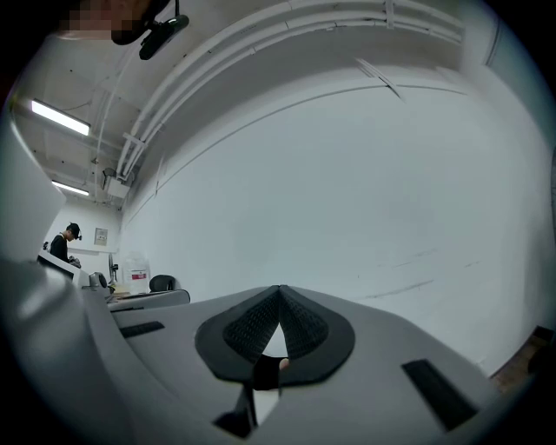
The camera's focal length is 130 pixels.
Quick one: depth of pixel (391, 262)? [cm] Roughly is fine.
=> 39 cm
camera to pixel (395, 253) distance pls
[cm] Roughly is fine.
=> 38 cm
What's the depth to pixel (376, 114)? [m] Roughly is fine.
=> 0.47 m
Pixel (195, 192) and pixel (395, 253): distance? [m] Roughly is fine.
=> 1.24 m
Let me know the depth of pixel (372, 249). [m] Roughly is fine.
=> 0.42 m
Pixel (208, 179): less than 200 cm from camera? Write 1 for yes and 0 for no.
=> 1
